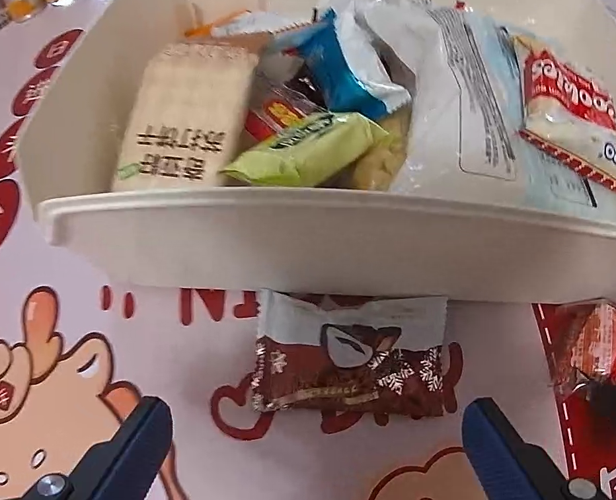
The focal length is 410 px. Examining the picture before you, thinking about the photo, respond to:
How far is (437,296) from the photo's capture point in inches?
6.88

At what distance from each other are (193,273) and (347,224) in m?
0.077

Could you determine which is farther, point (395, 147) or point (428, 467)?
point (395, 147)

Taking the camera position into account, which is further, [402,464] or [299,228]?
[402,464]

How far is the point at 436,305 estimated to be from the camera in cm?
17.3

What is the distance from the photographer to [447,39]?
0.156 metres

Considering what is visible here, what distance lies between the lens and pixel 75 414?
159 mm

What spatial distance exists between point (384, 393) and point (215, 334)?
0.079m

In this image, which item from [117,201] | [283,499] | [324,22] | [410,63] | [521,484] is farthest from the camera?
[324,22]

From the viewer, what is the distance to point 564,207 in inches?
5.42

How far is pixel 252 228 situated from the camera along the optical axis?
0.407 feet

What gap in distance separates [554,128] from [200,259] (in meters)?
0.148

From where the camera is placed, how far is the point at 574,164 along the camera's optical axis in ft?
0.477

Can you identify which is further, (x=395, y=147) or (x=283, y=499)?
(x=395, y=147)

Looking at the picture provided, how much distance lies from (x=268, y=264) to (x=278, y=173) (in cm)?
3.6

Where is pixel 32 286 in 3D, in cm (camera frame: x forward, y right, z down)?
(19.1, -15.6, 1.6)

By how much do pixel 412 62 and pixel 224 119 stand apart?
91mm

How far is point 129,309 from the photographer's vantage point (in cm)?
18.4

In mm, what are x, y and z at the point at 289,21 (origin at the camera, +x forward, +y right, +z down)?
(199, -10, -127)

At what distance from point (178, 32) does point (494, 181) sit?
24.3cm

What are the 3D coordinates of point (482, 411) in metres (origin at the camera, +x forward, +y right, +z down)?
(0.095, 0.047, 0.042)

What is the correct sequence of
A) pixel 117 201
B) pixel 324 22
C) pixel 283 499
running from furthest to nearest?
pixel 324 22
pixel 283 499
pixel 117 201

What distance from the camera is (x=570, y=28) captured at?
23.1 cm
